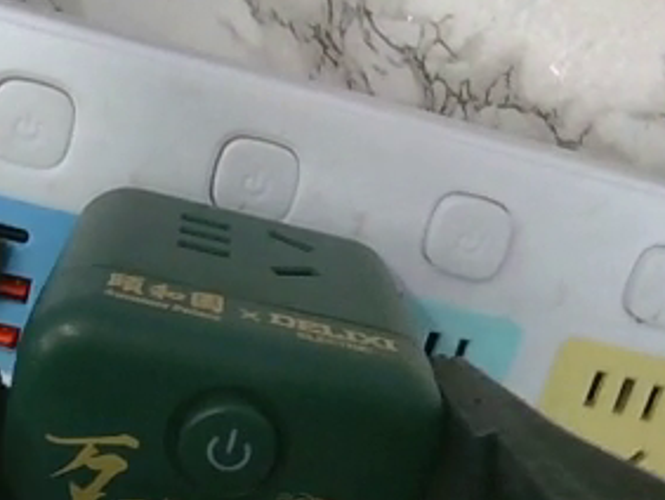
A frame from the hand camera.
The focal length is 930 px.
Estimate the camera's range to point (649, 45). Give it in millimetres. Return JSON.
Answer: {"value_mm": 271}
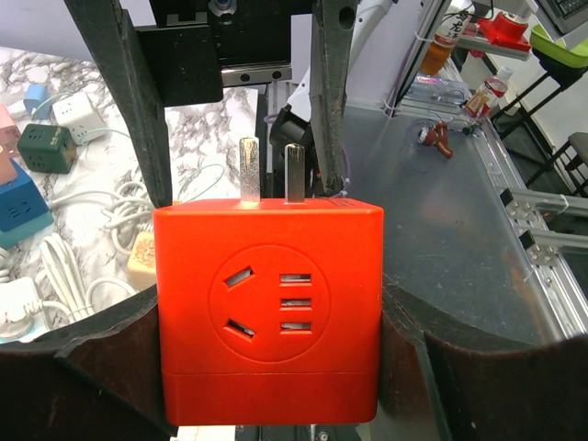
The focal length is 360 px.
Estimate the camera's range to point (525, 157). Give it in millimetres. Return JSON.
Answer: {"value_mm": 2327}
